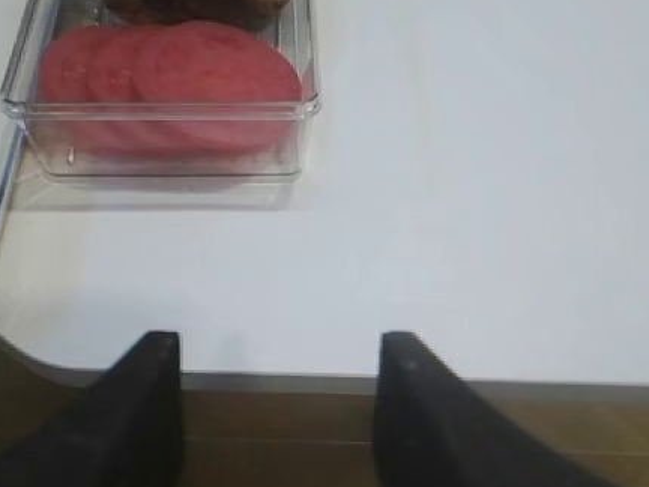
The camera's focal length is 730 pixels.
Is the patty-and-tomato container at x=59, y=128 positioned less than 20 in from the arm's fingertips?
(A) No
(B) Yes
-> B
